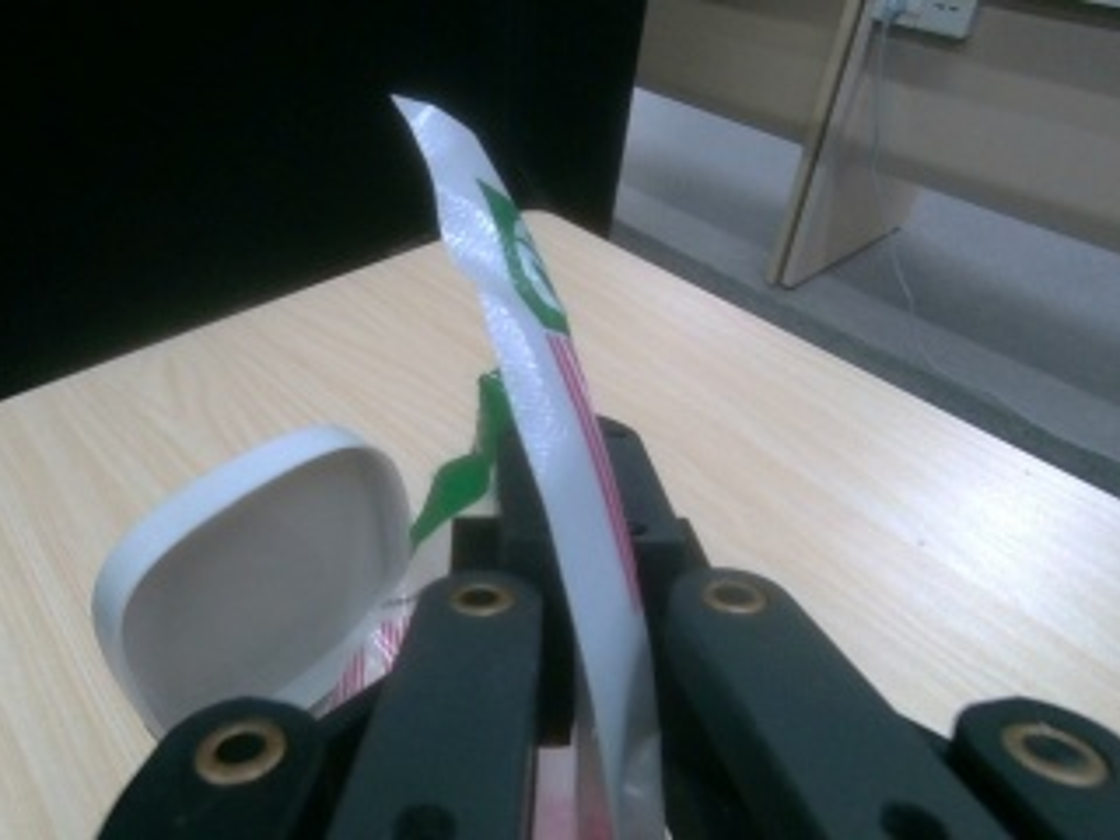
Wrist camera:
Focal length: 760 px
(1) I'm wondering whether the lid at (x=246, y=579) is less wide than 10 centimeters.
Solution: Yes
